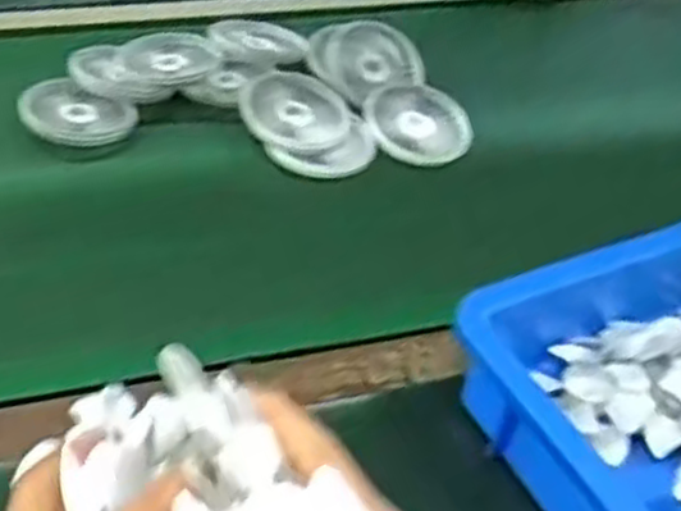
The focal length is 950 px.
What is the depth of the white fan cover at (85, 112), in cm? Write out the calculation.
Endpoints: (20, 94), (126, 137)
True size ≈ 9.1 cm
Size in the image = √((126 − 20)² + (137 − 94)²) = 114 px
Distance = focal length × true size / size in the image = 950 × 9.1 / 114 = 75.8 cm
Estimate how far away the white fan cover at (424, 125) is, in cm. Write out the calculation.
Endpoints: (366, 122), (470, 122)
True size ≈ 8.9 cm
Size in the image = 470 − 366 = 104 px
Distance = focal length × true size / size in the image = 950 × 8.9 / 104 = 81.3 cm
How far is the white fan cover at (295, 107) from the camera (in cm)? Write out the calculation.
Endpoints: (238, 95), (350, 128)
True size ≈ 9.6 cm
Size in the image = √((350 − 238)² + (128 − 95)²) = 117 px
Distance = focal length × true size / size in the image = 950 × 9.6 / 117 = 77.9 cm
